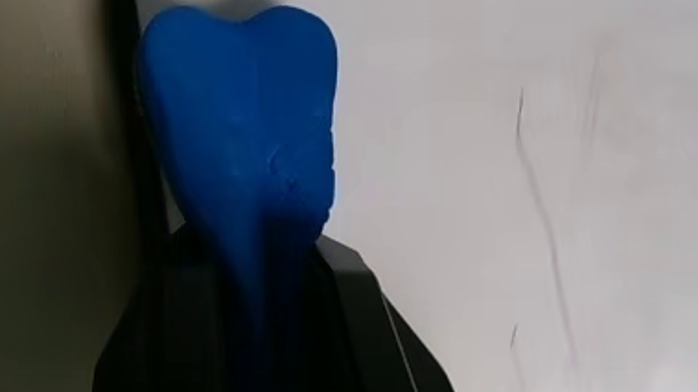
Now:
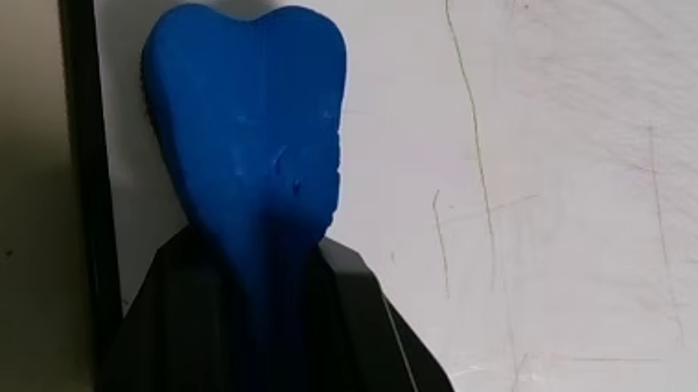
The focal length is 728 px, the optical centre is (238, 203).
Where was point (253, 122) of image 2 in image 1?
moved
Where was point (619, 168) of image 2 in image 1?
out of view
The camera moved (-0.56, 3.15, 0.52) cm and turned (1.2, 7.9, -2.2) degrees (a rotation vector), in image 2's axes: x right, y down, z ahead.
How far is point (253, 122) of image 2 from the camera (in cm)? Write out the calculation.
In image 1: it moved, so can't triangulate
Depth by eye ≈ 12.1 cm
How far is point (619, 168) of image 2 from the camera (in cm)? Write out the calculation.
In image 1: out of view, so can't triangulate
Depth by eye ≈ 15.7 cm
